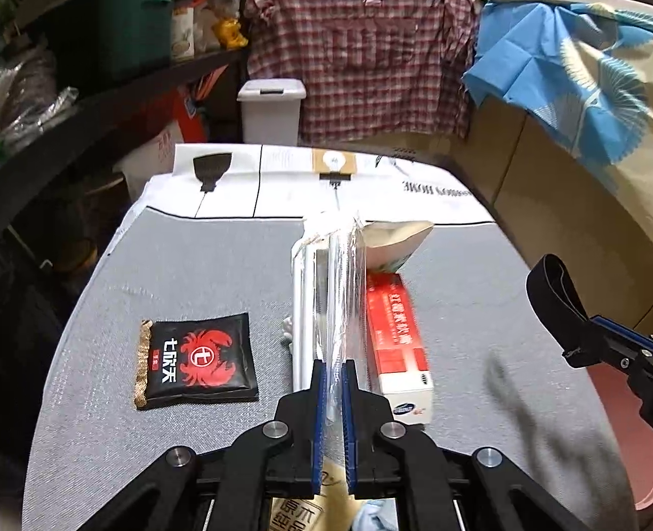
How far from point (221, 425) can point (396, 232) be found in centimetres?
17.7

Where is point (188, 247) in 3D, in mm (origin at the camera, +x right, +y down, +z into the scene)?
(-136, -20, 288)

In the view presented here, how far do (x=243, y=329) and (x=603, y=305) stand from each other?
0.668 metres

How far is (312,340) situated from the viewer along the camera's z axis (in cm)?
14.2

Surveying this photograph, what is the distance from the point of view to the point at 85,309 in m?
0.202

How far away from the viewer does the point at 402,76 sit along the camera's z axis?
0.939 metres

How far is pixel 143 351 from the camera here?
196 millimetres

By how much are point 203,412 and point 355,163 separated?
349 millimetres

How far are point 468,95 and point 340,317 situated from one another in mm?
1134

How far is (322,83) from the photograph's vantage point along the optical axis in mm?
947

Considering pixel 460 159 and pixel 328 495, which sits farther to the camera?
pixel 460 159

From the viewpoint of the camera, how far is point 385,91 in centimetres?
97.7

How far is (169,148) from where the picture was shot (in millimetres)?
513

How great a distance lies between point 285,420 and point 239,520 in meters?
0.040

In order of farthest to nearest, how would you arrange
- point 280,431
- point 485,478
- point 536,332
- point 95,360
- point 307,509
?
point 536,332
point 95,360
point 307,509
point 280,431
point 485,478

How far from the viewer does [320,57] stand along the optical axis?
2.906 feet

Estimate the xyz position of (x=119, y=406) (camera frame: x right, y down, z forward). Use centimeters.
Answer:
(-14.4, 9.3, 16.3)

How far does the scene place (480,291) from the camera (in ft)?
0.908

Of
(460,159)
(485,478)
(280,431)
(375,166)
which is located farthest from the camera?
(460,159)

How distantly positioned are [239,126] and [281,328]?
860 millimetres

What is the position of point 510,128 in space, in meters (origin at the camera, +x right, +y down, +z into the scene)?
(0.549, -0.429, 0.760)

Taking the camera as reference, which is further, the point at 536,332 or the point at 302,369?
the point at 536,332
